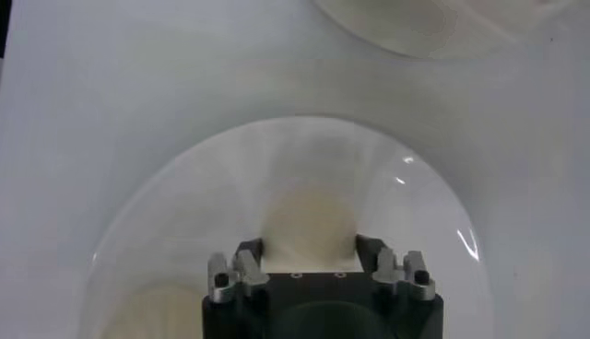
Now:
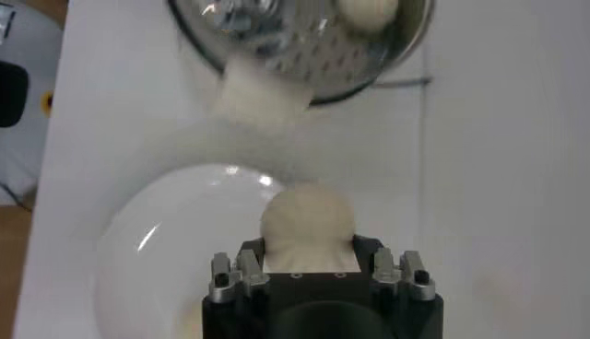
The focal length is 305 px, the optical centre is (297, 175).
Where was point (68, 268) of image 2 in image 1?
[46, 290]
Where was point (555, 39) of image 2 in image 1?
out of view
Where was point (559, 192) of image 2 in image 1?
out of view
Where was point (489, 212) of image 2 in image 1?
out of view
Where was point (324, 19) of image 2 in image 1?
out of view
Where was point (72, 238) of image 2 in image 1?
[53, 236]
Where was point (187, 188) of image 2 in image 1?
[260, 160]
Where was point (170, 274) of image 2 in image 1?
hidden
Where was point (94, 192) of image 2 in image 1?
[93, 155]
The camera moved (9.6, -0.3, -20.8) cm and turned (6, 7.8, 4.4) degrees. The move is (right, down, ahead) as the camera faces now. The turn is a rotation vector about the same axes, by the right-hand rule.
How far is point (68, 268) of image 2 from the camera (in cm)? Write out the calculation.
In image 1: (46, 290)
Lens distortion: small
Corrected for the turn = (46, 290) rotated by (-6, -7.8, -4.4) degrees = (-37, 373)
Shift in x = -37 - 68 = -105 px
Pixels from centre = -37 - 297 = -334 px
Depth = (focal length × move right - pixels from centre × move ahead) / shift = (305 × 9.6 - (-334) × (-20.8)) / (-105) = (2928 - 6947.2) / (-105) = -4019.2 / (-105) = 38.3 cm
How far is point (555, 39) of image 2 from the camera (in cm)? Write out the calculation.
In image 1: out of view, so can't triangulate
Estimated depth ≈ 37.7 cm
